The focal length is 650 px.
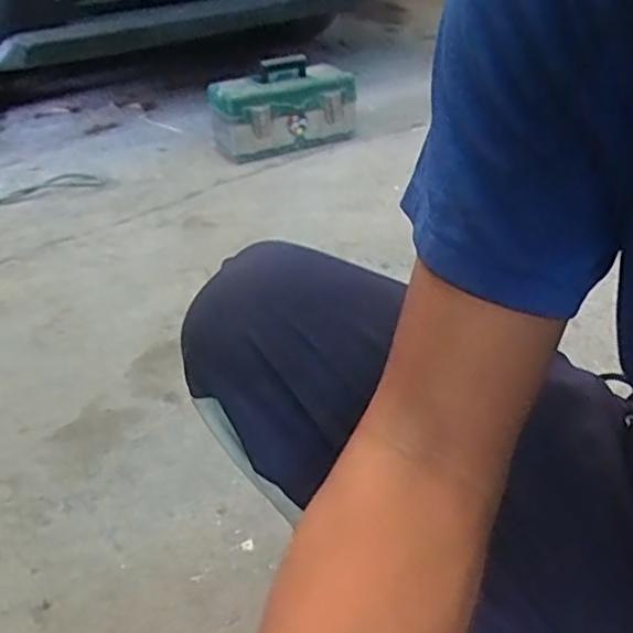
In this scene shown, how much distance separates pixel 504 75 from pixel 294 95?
142.3 cm

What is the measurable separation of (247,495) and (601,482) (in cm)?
47.0

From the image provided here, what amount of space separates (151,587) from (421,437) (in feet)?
1.621

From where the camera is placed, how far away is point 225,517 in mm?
739

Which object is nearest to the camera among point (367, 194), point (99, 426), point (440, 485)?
point (440, 485)

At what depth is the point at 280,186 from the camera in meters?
1.462

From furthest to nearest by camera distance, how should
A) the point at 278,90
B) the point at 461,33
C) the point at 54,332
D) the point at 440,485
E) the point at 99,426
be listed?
the point at 278,90 > the point at 54,332 > the point at 99,426 > the point at 440,485 > the point at 461,33

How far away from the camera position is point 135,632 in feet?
2.081

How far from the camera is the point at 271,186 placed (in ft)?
4.826

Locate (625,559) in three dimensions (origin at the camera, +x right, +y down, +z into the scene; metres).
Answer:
(0.167, 0.131, 0.349)

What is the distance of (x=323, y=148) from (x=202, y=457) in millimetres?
1021

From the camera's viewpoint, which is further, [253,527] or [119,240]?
[119,240]

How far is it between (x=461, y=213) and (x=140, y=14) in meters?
1.462

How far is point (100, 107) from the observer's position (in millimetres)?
2039

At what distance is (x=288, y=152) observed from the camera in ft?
5.295

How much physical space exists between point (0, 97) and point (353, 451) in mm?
2112

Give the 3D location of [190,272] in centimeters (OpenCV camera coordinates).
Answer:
(-23.4, -8.1, 120.0)

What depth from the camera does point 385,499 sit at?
28.7 cm

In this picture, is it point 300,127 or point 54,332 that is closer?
point 54,332

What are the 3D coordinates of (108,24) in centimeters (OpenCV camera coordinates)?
(-47.1, -66.1, 146.9)

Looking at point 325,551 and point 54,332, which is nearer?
point 325,551

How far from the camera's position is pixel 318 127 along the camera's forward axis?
1635 mm

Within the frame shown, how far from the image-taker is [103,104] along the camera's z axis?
2.065 m
